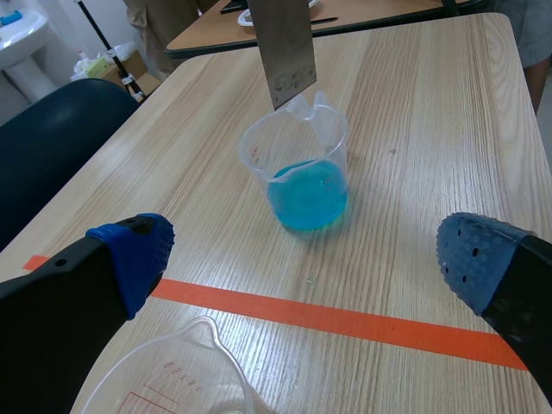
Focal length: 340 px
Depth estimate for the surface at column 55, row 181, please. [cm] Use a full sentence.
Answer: Seen from the camera, the surface at column 55, row 181 lies at a depth of 56.7 centimeters.
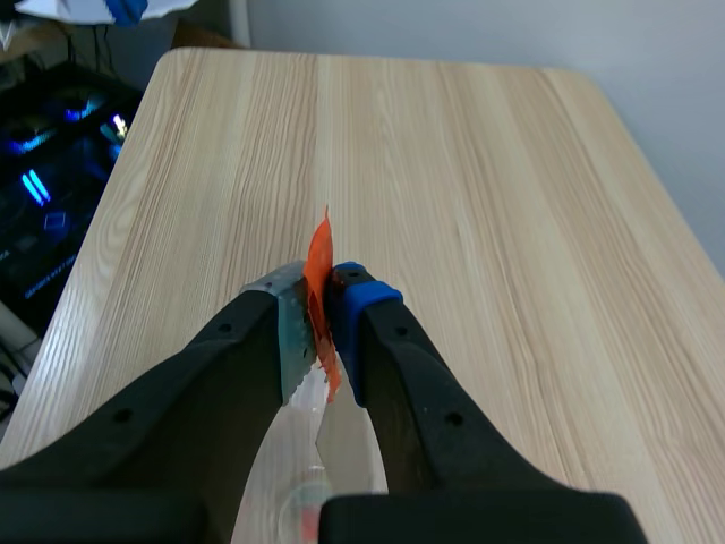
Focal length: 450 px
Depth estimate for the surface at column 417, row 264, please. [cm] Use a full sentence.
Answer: Seen from the camera, the surface at column 417, row 264 lies at a depth of 40.7 centimeters.
